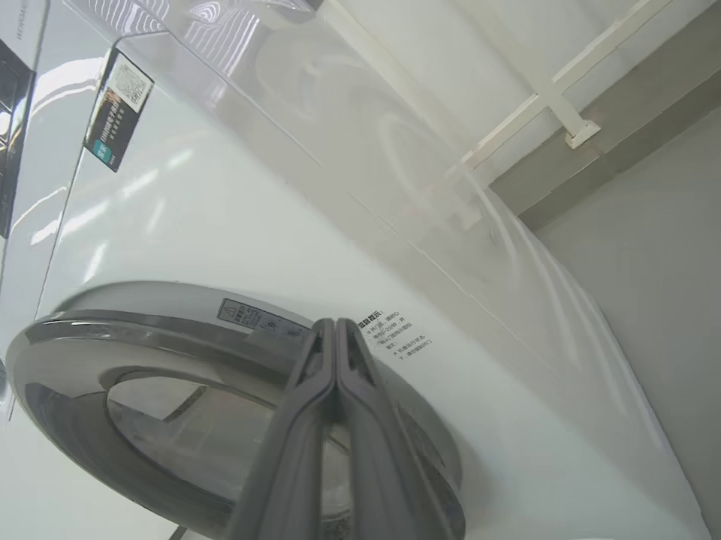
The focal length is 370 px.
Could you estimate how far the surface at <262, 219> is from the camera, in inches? 8.1 inches
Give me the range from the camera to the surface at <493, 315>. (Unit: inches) 11.0 inches
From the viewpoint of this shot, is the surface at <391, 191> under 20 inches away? yes
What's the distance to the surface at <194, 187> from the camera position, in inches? 7.8 inches
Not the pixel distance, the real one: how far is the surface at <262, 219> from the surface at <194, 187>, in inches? 1.6 inches
